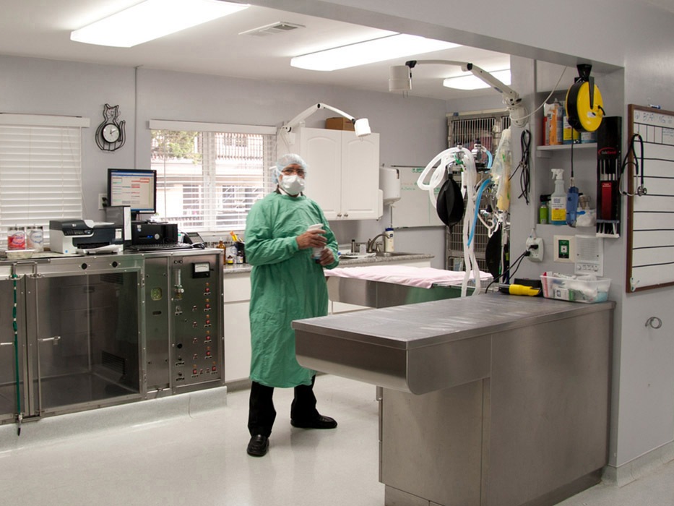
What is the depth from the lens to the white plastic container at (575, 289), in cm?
342.4
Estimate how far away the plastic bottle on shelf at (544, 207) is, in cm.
365.4
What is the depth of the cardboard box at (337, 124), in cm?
619.1
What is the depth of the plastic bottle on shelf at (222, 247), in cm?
546.9
